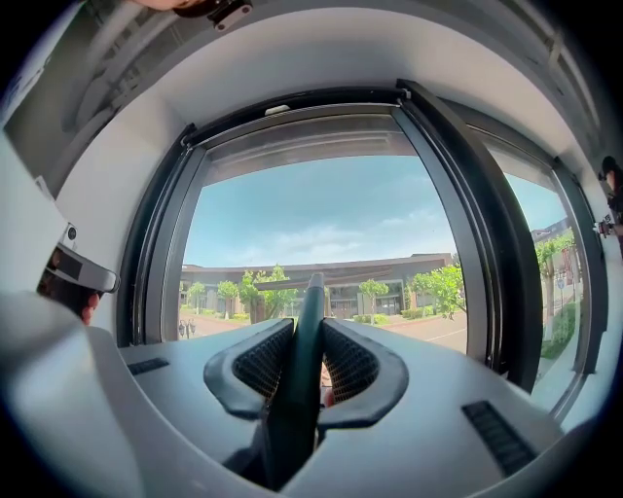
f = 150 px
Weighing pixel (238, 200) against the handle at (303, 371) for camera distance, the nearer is the handle at (303, 371).
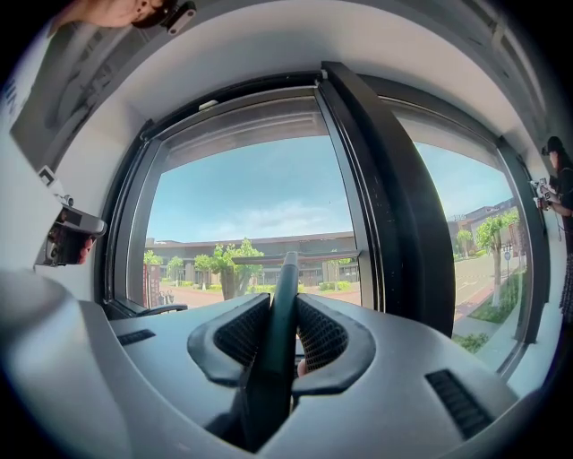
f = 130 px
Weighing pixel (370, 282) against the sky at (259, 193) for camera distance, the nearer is pixel (370, 282).
